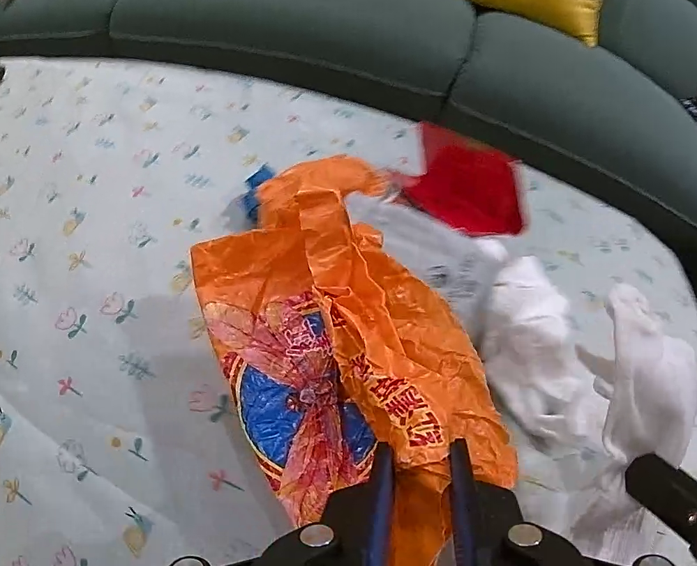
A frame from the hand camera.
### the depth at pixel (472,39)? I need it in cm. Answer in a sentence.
The camera depth at pixel (472,39) is 68.5 centimetres.

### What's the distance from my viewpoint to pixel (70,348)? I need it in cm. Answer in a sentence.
Relative to the camera, pixel (70,348) sits at a depth of 19.5 centimetres.

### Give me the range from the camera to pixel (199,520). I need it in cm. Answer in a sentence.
Pixel (199,520) sits 16.2 centimetres from the camera.

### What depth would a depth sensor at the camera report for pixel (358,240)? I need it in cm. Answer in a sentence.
Measured from the camera, pixel (358,240) is 16.0 centimetres away.

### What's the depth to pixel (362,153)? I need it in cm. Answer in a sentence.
The distance between the lens and pixel (362,153) is 31.9 centimetres.

